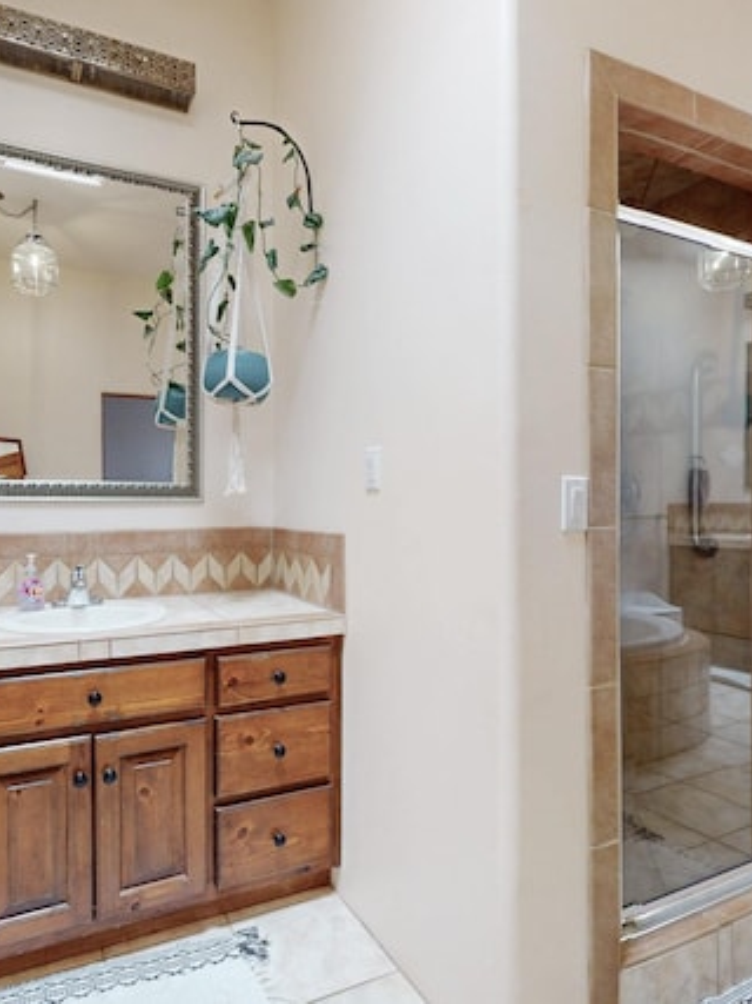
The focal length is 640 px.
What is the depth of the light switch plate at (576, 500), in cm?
135.6
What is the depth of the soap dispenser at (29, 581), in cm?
202.2
